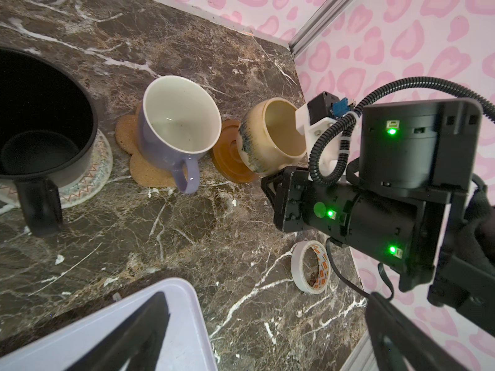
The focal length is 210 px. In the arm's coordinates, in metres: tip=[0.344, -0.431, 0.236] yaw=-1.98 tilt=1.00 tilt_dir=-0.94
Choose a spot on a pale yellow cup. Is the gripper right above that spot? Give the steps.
Pale yellow cup: at (271, 144)
Spot straight below the gripper: (151, 280)
Offset right in the picture ≈ 0.088 m
Offset up in the picture ≈ 0.153 m
Picture right, in the arm's axes = (cos(yaw), sin(yaw)) = (cos(-1.98), sin(-1.98)) = (-0.398, -0.917)
Picture up, in the arm's axes = (-sin(yaw), cos(yaw)) = (0.917, -0.398)
Move = offset right * picture right + offset up * picture up = 0.088 * (-0.398, -0.917) + 0.153 * (0.917, -0.398) = (0.105, -0.142) m
Target = tip + move = (0.344, -0.431) + (0.105, -0.142) = (0.449, -0.573) m
Length of the move = sqrt(0.105^2 + (-0.142)^2) = 0.177 m
Lined up (within 0.02 m)? 0.177 >= 0.02, so no
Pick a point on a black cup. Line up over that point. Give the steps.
Black cup: at (36, 121)
Spot straight below the gripper: (151, 280)
Offset right in the picture ≈ -0.135 m
Offset up in the picture ≈ 0.144 m
Picture right, in the arm's axes = (cos(yaw), sin(yaw)) = (cos(-1.98), sin(-1.98)) = (-0.398, -0.917)
Picture up, in the arm's axes = (-sin(yaw), cos(yaw)) = (0.917, -0.398)
Move = offset right * picture right + offset up * picture up = -0.135 * (-0.398, -0.917) + 0.144 * (0.917, -0.398) = (0.186, 0.066) m
Target = tip + move = (0.344, -0.431) + (0.186, 0.066) = (0.530, -0.365) m
Length of the move = sqrt(0.186^2 + 0.066^2) = 0.197 m
Lined up already (within 0.02 m)? 0.197 >= 0.02, so no
